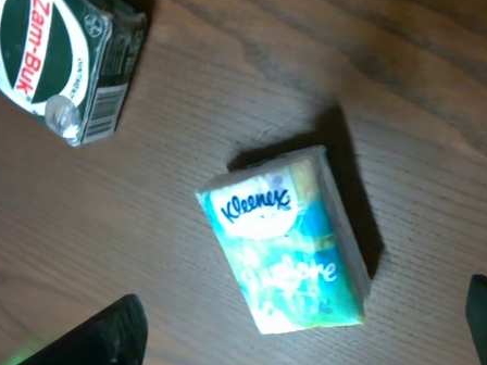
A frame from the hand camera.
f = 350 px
**If the camera pans left, does the green Zam-Buk box near (53,58) leave the frame later or earlier than whatever is at the centre right now?**
Later.

**Which way should the green Zam-Buk box near (53,58) be pushed to move it toward the nearest side edge of the photo, left or right?**
Left.

